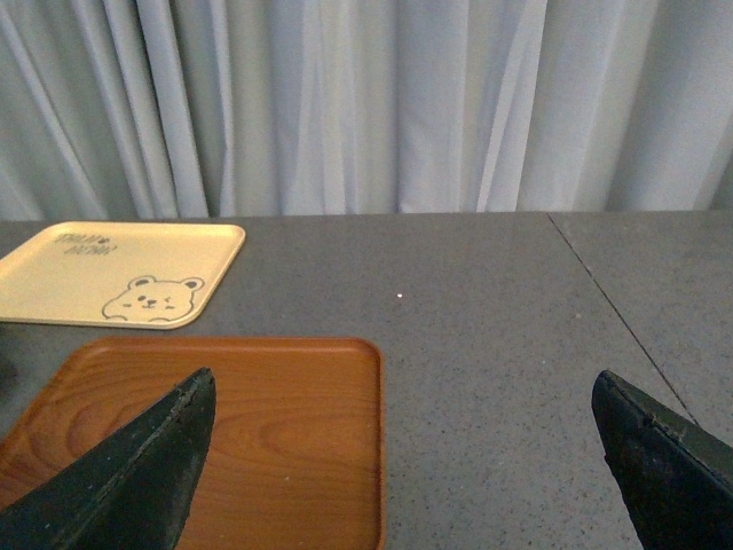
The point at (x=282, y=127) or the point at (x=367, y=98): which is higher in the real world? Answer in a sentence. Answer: Of the point at (x=282, y=127) and the point at (x=367, y=98), the point at (x=367, y=98) is higher.
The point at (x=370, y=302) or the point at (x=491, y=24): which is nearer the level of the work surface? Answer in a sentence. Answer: Of the point at (x=370, y=302) and the point at (x=491, y=24), the point at (x=370, y=302) is lower.
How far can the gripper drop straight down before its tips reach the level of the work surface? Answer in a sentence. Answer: The fingertips are 238mm off the work surface.
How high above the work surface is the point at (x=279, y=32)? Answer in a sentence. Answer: Measured up from the work surface, the point at (x=279, y=32) is at 259mm.
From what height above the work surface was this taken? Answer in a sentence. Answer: The camera is 312mm above the work surface.
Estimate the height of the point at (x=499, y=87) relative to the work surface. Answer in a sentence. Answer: The point at (x=499, y=87) is 196mm above the work surface.
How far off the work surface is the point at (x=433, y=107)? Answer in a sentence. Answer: Measured up from the work surface, the point at (x=433, y=107) is at 171mm.
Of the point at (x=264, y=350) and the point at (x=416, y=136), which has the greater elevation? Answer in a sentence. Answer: The one that's higher is the point at (x=416, y=136).
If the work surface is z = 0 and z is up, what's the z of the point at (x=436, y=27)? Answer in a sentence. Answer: Measured up from the work surface, the point at (x=436, y=27) is at 265mm.
